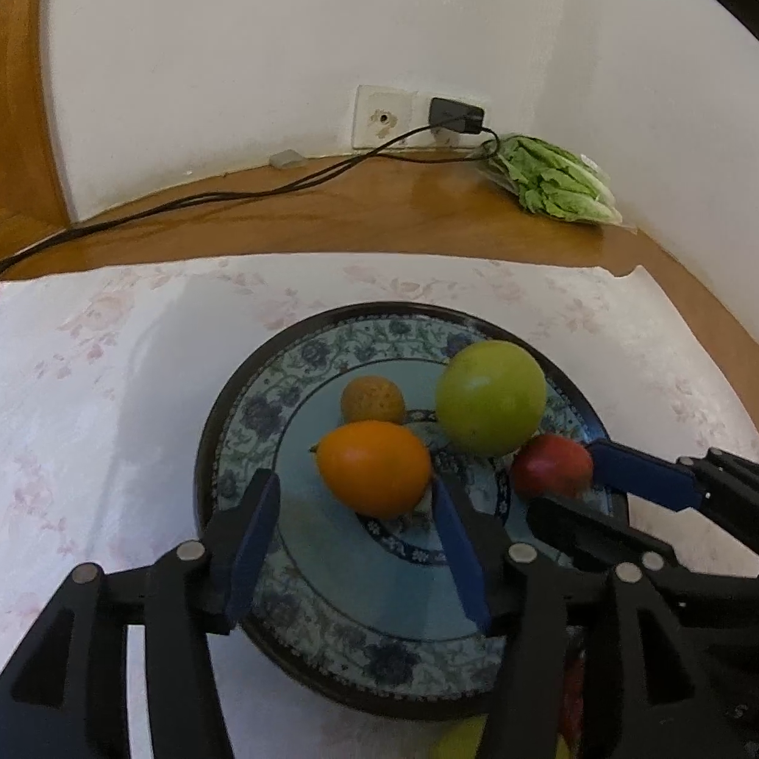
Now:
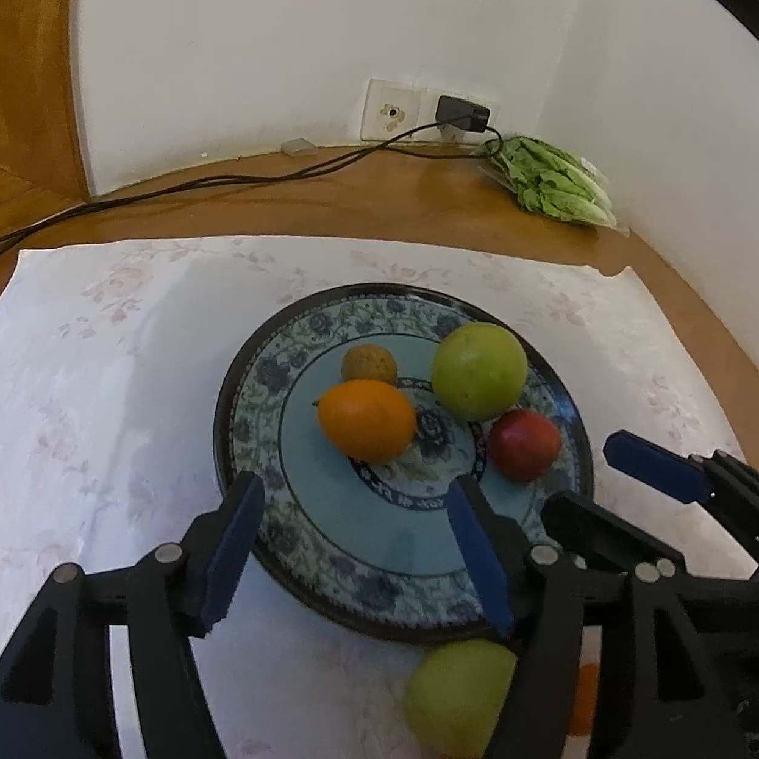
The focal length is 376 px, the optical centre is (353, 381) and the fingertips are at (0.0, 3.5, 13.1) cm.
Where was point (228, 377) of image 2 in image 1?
[210, 422]
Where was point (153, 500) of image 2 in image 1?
[135, 560]
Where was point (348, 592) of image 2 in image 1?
[358, 668]
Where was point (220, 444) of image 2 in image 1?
[202, 504]
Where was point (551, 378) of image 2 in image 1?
[576, 398]
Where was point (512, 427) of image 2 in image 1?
[537, 457]
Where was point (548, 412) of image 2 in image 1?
[575, 437]
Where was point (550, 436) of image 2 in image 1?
[580, 463]
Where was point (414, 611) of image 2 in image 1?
[435, 681]
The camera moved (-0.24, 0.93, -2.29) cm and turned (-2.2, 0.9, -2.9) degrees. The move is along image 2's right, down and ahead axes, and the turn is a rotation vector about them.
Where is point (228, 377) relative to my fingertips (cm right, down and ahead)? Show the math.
In image 1: (210, 422)
Lens distortion: too large to triangulate
Depth by eye: about 14.8 cm
Right of the camera: about -5.1 cm
Down from the camera: about -0.2 cm
From the fingertips = (right, down, depth) - fingertips = (-5.1, -0.2, 14.8) - (0.0, 3.5, 13.1) = (-5.1, -3.7, 1.7) cm
If I closed now, would that point be between the fingertips? no
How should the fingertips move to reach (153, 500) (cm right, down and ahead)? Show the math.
In image 1: (135, 560)
Lens distortion: too large to triangulate
Depth by eye: about 13.0 cm
Right of the camera: about -8.0 cm
Down from the camera: about 4.7 cm
From the fingertips = (right, down, depth) - fingertips = (-8.0, 4.7, 13.0) - (0.0, 3.5, 13.1) = (-8.0, 1.2, -0.1) cm
If I closed now, would that point be between the fingertips? no
